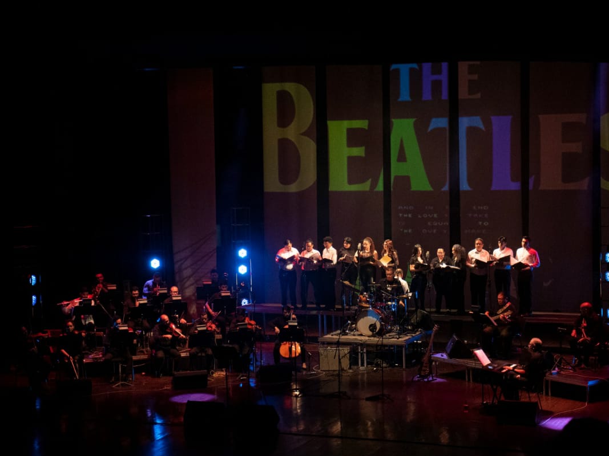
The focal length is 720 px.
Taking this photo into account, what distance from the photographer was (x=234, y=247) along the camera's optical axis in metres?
19.2

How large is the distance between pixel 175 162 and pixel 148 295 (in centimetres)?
428

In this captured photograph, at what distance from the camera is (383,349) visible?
609 inches

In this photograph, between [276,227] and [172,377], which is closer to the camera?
[172,377]

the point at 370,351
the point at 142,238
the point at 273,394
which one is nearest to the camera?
the point at 273,394

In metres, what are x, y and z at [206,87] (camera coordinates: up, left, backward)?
(3.81, 2.66, -19.50)

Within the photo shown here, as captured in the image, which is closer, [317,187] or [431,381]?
[431,381]

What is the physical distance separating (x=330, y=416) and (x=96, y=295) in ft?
23.3

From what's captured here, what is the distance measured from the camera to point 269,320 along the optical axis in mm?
18784

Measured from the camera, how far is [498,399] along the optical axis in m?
11.6

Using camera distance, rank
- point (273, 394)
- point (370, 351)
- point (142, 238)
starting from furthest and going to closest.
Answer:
point (142, 238) → point (370, 351) → point (273, 394)

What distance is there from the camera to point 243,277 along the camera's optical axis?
62.9ft

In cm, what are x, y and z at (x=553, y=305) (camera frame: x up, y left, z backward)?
(-198, -634, -1829)

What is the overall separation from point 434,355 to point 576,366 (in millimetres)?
2661

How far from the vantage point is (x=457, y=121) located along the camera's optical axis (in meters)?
19.1

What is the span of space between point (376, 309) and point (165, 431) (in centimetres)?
568

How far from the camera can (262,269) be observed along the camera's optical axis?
19636 millimetres

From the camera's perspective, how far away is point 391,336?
1508 cm

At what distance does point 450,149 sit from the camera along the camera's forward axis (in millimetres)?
19147

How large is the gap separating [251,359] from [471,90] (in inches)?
363

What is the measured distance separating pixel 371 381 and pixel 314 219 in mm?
6552

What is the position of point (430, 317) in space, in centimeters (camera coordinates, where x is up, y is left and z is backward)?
(-193, -271, -1544)

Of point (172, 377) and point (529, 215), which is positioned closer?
point (172, 377)
